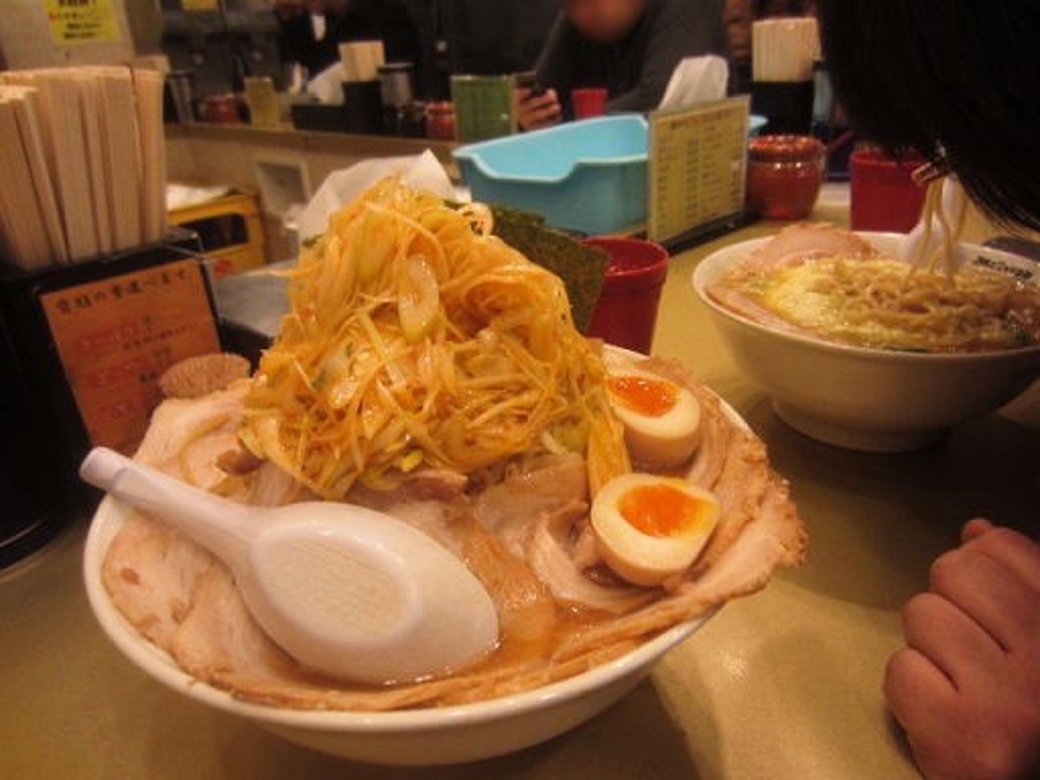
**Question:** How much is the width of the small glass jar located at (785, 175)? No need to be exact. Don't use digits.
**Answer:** eight centimetres

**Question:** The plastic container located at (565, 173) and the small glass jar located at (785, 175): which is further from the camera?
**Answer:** the small glass jar

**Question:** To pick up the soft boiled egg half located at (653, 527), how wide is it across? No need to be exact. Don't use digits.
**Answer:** four centimetres

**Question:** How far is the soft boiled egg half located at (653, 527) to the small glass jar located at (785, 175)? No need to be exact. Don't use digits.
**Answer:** sixty-three centimetres

